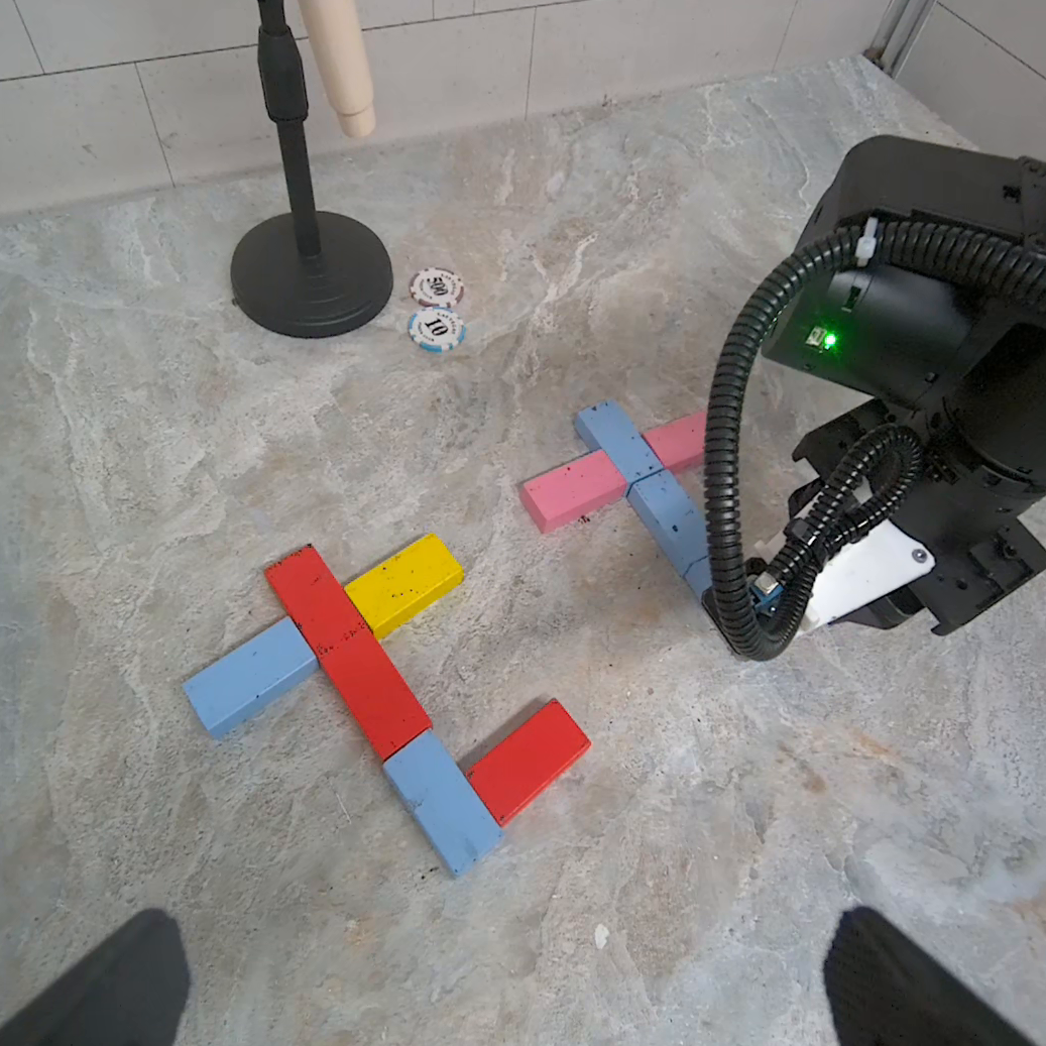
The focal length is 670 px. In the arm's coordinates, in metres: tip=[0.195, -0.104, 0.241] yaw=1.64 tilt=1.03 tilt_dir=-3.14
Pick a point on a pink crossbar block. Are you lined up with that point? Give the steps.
Pink crossbar block: pixel (570, 489)
Where the gripper would land if lowered straight down: (453, 976)
Gap right in the picture ≈ 0.062 m
Gap up in the picture ≈ 0.238 m
Picture right, in the arm's axes = (cos(yaw), sin(yaw)) = (cos(1.64), sin(1.64)) = (-0.069, 0.998)
Picture up, in the arm's axes = (-sin(yaw), cos(yaw)) = (-0.998, -0.069)
Move = gap right × picture right + gap up × picture up = 0.062 × (-0.069, 0.998) + 0.238 × (-0.998, -0.069) = (-0.242, 0.045) m
Target = tip + move = (0.195, -0.104) + (-0.242, 0.045) = (-0.047, -0.059) m
Length of the move = √((-0.242)² + 0.045²) = 0.246 m
Lined up (within 0.02 m)? 0.246 ≥ 0.02, so no
